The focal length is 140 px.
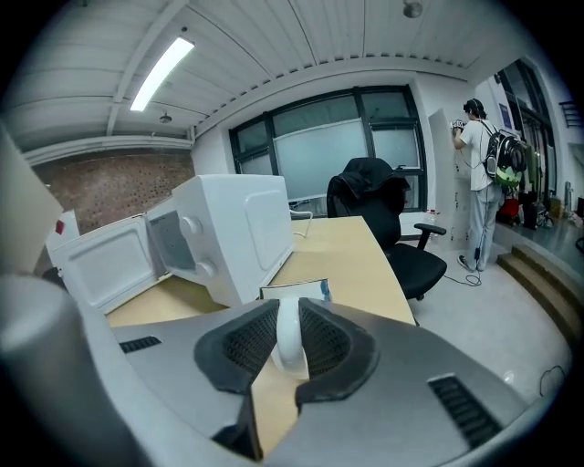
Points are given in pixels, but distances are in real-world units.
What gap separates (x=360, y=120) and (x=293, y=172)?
1386 millimetres

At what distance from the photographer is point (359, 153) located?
1841 mm

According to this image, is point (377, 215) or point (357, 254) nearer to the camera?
point (357, 254)

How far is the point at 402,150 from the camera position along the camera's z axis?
152.3 cm

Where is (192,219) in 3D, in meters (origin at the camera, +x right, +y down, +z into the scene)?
(-0.140, -0.019, 0.172)

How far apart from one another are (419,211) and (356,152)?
1348 mm

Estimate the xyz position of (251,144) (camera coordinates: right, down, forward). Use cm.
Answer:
(-78.1, -171.0, 236.3)

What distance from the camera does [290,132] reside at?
6.804 ft

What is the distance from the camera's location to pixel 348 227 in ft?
1.993

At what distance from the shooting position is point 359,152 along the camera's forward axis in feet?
6.024

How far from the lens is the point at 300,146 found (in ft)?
6.869

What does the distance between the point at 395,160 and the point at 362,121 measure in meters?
0.765

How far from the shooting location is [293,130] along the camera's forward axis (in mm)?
2078

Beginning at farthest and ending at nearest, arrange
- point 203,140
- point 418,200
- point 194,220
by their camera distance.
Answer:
point 203,140 → point 418,200 → point 194,220

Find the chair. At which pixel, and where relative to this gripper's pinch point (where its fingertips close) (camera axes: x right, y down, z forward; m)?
[374, 197], offset (0.562, -0.289, 0.725)

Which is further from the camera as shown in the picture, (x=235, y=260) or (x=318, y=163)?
(x=318, y=163)

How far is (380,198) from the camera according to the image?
829 mm

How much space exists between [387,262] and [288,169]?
2.351 metres
